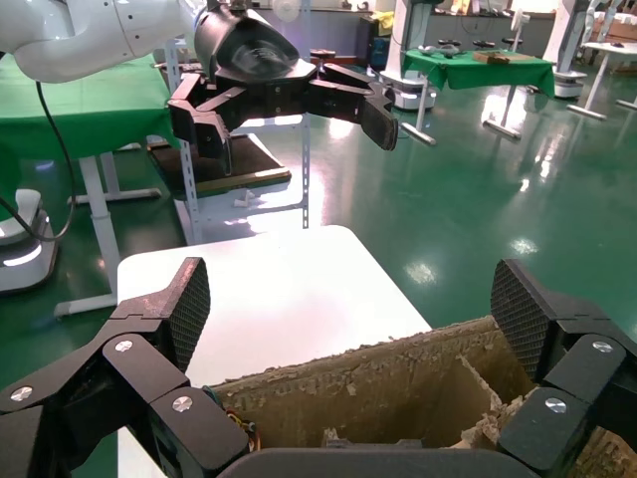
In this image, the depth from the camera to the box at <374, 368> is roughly 0.45 m.
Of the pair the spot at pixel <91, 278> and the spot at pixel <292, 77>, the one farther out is the spot at pixel <91, 278>.
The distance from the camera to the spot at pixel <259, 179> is 1.93 m.
